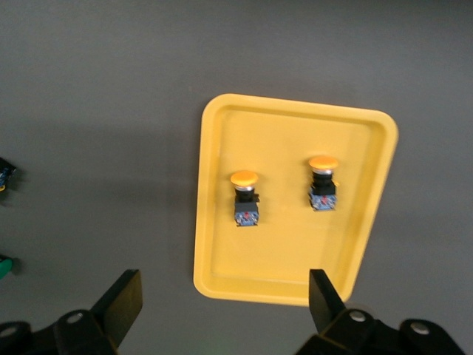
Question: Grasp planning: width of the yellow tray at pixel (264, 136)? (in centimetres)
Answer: 26.8 centimetres

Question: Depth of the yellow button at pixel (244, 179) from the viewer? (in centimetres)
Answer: 41.4 centimetres

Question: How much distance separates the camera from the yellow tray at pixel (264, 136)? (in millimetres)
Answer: 417 millimetres

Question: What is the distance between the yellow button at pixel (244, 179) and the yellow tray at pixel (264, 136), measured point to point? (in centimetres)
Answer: 6.9 centimetres

